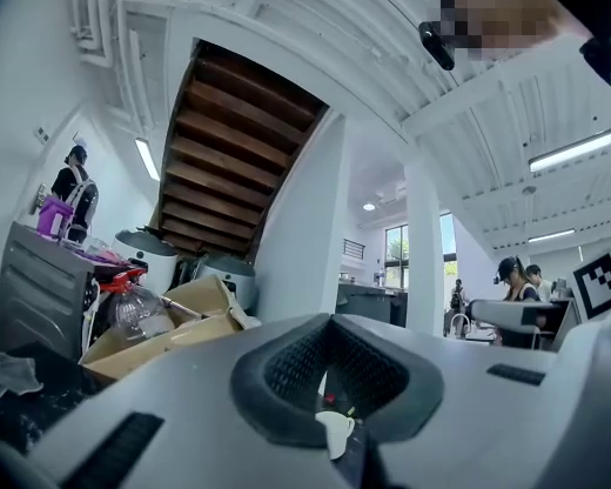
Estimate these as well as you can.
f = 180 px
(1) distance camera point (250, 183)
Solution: Around 74.4 inches
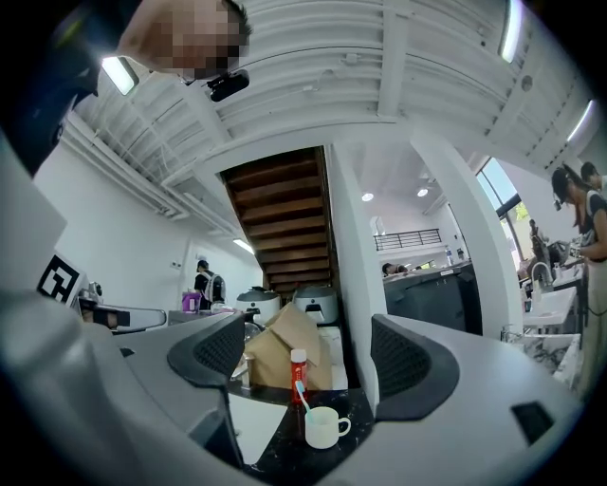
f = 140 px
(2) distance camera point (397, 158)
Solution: Around 148.1 inches
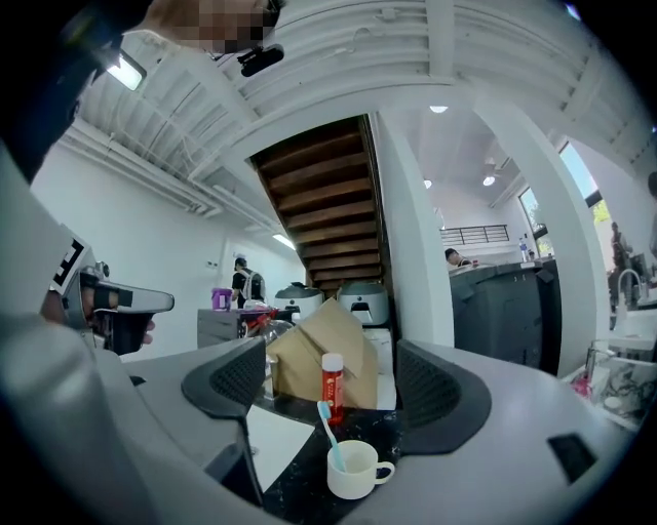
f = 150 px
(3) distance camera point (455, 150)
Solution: Around 129.2 inches
